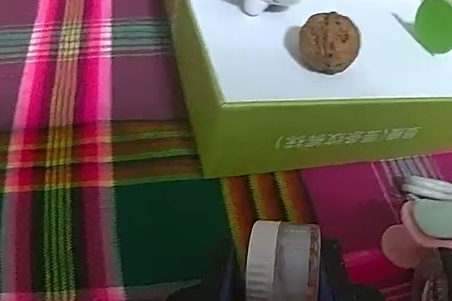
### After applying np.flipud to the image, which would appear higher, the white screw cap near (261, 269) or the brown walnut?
the white screw cap

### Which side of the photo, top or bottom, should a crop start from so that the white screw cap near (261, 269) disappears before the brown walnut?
bottom

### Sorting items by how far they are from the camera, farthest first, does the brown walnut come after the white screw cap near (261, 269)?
no

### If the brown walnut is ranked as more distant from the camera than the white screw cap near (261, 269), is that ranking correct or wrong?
correct

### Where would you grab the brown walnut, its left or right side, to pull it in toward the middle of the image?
left

